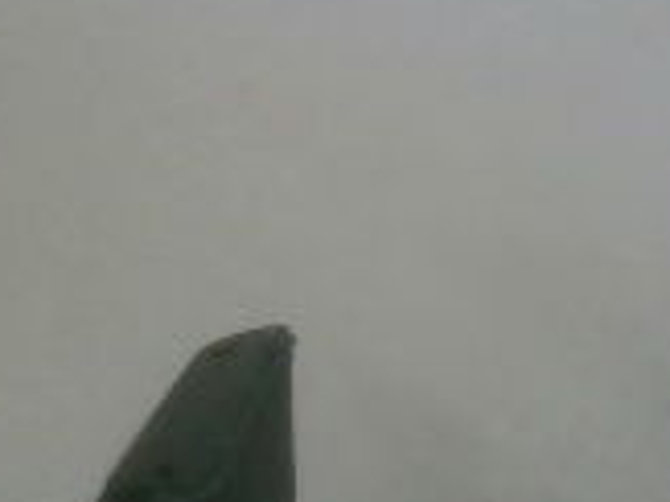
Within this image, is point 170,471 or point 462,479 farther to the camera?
point 462,479

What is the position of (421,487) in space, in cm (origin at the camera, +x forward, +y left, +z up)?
(15.6, -1.6, -4.2)

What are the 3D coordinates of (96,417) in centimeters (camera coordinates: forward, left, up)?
(17.3, 4.5, -3.2)

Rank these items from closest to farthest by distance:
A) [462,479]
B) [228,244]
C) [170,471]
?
1. [170,471]
2. [462,479]
3. [228,244]

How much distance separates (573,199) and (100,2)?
0.144 meters

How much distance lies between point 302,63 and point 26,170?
0.236ft

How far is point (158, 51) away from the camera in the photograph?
0.800 ft

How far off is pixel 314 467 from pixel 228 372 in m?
0.074

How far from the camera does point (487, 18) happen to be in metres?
0.241

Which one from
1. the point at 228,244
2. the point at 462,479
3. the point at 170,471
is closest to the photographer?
the point at 170,471

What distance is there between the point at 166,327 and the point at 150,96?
7.3 cm

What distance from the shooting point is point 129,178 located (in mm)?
215

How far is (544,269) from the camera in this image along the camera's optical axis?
0.185 m

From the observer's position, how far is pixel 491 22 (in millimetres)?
240

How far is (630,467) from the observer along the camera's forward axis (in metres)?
0.154

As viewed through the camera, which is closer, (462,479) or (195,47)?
(462,479)

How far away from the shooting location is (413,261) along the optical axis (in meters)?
0.190

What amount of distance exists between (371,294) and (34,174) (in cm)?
8.8

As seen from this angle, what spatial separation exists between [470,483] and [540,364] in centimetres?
2.9

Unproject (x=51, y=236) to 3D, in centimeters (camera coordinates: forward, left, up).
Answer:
(20.5, 6.2, 0.3)

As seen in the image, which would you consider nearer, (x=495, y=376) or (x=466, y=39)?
(x=495, y=376)

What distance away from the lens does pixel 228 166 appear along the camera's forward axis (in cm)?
21.4

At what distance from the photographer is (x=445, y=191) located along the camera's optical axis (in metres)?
0.202
